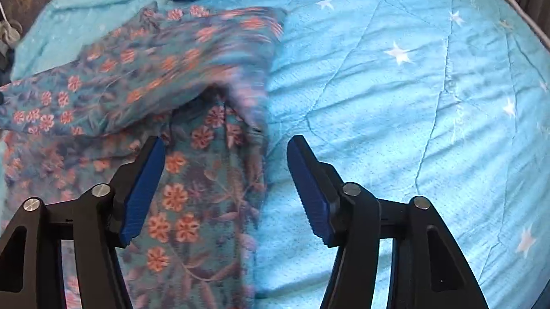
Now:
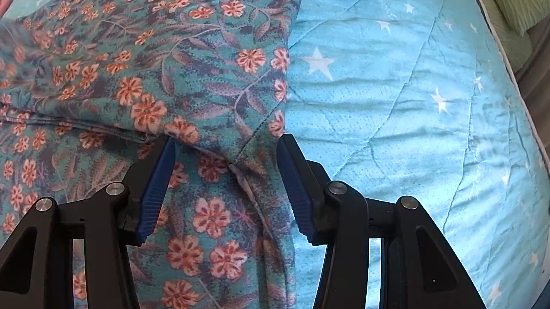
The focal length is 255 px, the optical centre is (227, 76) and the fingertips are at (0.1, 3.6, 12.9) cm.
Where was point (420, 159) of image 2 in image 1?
[370, 118]
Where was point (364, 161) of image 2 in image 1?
[300, 133]
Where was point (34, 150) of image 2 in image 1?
[69, 184]
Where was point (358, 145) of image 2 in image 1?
[294, 121]
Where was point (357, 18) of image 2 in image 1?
[297, 7]
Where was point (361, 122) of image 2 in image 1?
[295, 101]
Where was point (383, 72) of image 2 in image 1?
[323, 48]
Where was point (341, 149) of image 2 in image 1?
[276, 128]
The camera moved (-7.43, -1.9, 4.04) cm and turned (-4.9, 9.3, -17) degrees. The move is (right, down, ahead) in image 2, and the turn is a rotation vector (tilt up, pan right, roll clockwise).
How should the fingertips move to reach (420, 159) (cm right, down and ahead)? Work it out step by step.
Match in image 1: (370, 118)
Lens distortion: too large to triangulate
Depth ≈ 13.6 cm
Right of the camera ≈ 13.8 cm
Down from the camera ≈ 5.9 cm
Offset = (right, down, depth) − fingertips = (13.8, 5.9, 13.6) − (0.1, 3.6, 12.9) = (13.7, 2.3, 0.7) cm
Would the fingertips close on that exact spot? no
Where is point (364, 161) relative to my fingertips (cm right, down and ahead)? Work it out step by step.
Match in image 1: (300, 133)
Lens distortion: too large to triangulate
Depth ≈ 13.6 cm
Right of the camera ≈ 8.6 cm
Down from the camera ≈ 5.3 cm
Offset = (right, down, depth) − fingertips = (8.6, 5.3, 13.6) − (0.1, 3.6, 12.9) = (8.5, 1.7, 0.7) cm
Would the fingertips close on that exact spot? no
